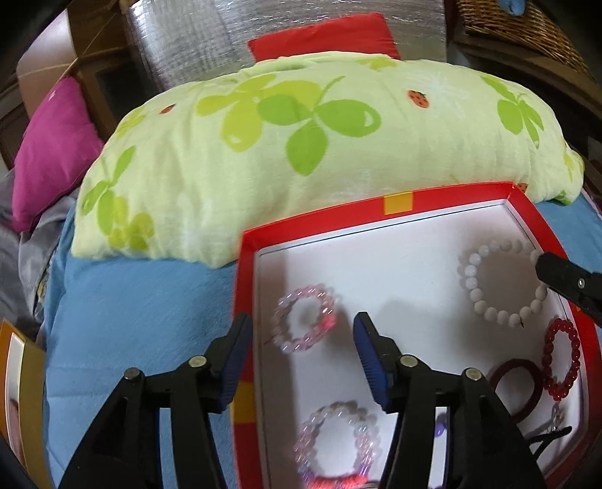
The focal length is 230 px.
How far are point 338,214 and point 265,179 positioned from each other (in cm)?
6.1

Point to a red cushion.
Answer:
[323, 36]

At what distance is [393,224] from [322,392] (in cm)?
13.8

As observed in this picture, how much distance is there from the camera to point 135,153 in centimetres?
16.6

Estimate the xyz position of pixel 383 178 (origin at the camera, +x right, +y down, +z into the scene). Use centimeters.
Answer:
(6.4, -6.2, 16.3)

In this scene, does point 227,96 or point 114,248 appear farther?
point 114,248

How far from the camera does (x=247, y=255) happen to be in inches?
6.86

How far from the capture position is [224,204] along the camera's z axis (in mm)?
168

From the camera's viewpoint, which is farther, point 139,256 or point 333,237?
point 139,256

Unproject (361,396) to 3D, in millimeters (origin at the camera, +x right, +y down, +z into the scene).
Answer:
(35, 81, 115)

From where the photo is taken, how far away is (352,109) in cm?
14.1

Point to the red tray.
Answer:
[248,240]

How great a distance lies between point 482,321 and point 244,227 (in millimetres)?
192

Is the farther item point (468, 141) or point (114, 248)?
point (114, 248)

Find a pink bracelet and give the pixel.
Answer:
(304, 320)

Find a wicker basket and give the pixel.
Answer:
(527, 34)

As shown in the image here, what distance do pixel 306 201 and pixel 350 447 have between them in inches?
6.93

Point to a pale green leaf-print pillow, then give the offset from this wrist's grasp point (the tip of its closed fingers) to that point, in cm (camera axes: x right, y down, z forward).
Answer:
[301, 158], offset (0.1, -10.8, 2.8)

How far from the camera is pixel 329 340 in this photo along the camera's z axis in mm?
141

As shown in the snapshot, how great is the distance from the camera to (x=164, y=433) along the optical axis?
11.6 centimetres

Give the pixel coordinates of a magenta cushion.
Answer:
(52,150)

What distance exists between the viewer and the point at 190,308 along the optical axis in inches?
7.25

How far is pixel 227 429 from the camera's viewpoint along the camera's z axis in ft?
0.388
